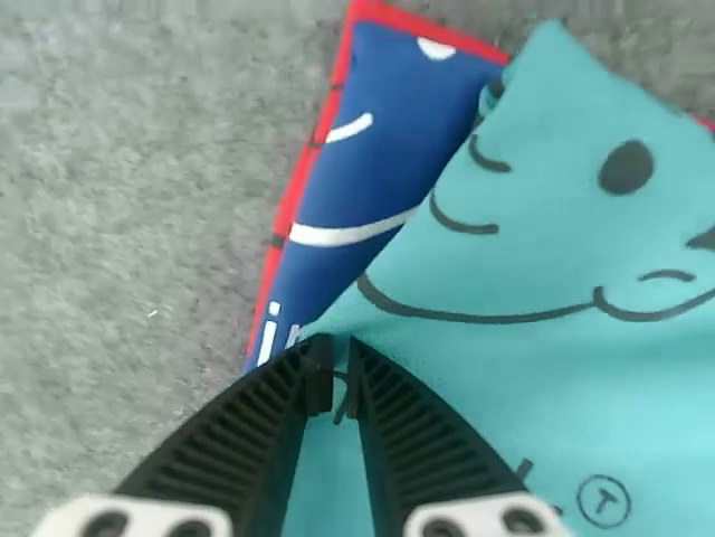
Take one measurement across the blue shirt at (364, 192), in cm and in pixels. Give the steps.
Real span ~ 8.5 cm
Endpoints: (313, 320), (433, 22)
Span in pixels = sqrt((433 - 313)**2 + (320 - 22)**2) = 321 px
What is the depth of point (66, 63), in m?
0.134
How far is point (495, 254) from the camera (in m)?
0.124
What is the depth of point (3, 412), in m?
0.164
